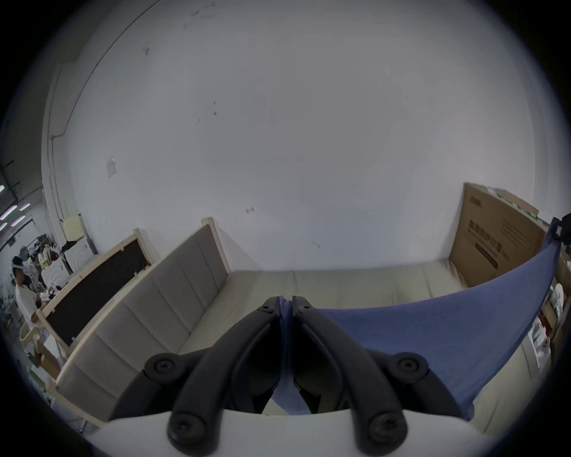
Question: How far away from the viewer does pixel [320, 338] sit? Reply in plain English.
Answer: 6.5 centimetres, roughly.

Question: Length of the straight line joining pixel [344, 209] and pixel [410, 189]? Reply in plain English.
Answer: Roughly 36.7 centimetres.

Question: Based on this photo, what's the distance between pixel [279, 99] and pixel [181, 144]? Reply in plain English.
Answer: It comes to 60.4 centimetres.

Question: Is pixel [209, 220] in front of pixel [344, 209], as seen from the camera? (Y/N)
Answer: N.

Question: Which has more distance from the camera: pixel [279, 99] or pixel [367, 203]? Reply in plain English.
Answer: Pixel [367, 203] is more distant.

Question: Let me know the depth of pixel [181, 144]. Reply in plain English.
Answer: Somewhere near 78.1 centimetres.

Question: Pixel [410, 189] closer than 200 centimetres to the lens? (Y/N)
Answer: Y.

Question: If I drew a straight line from pixel [367, 203] to pixel [209, 220], how long would it be? Reply in plain English.
Answer: Looks like 86.8 centimetres.

